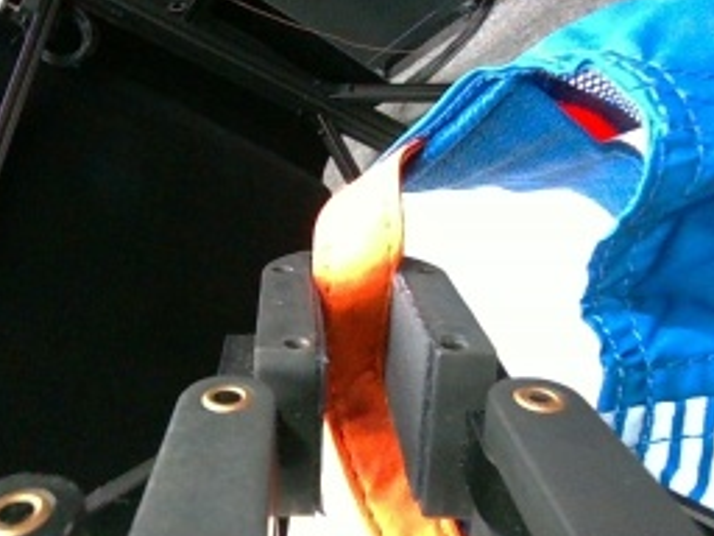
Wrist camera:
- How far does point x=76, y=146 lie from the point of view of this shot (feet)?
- It's 4.4 ft away.
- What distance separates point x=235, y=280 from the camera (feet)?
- Estimated at 5.1 ft.
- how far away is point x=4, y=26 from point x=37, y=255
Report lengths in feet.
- ~1.7 ft
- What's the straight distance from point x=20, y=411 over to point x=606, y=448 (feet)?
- Close to 4.3 ft.
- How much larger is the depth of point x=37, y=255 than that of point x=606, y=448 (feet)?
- Just about 3.8 ft.
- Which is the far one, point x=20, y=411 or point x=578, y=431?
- Point x=20, y=411 is deeper.
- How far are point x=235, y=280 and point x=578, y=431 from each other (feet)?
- Looks like 5.0 ft.
